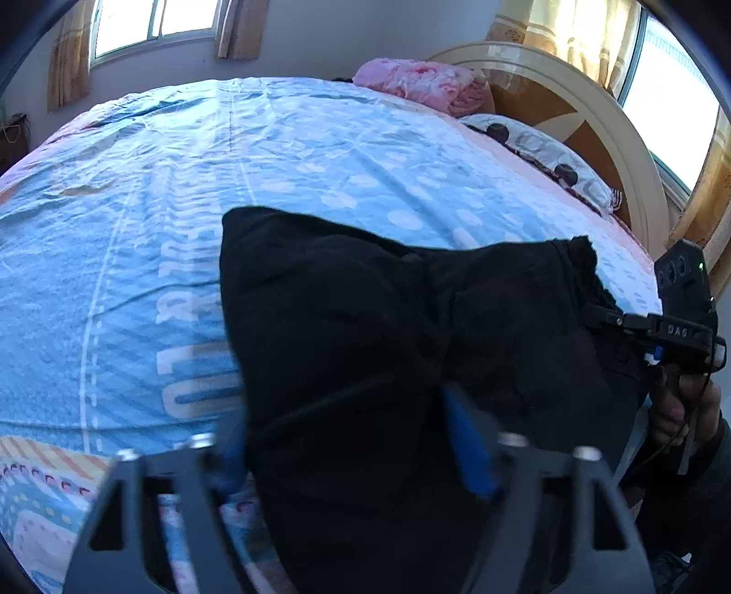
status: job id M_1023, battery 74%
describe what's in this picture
Grippers are handling a black garment in front of a bed with a blue patterned sheet, with a folded pink quilt and a pillow near the headboard and curtained windows behind.
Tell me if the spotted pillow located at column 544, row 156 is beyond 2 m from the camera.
No.
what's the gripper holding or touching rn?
a black garment
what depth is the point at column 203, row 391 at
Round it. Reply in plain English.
The point at column 203, row 391 lies at roughly 0.11 m from the camera.
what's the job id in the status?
The job id is M_1023.
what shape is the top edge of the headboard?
curved, like an arch
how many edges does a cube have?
12 edges
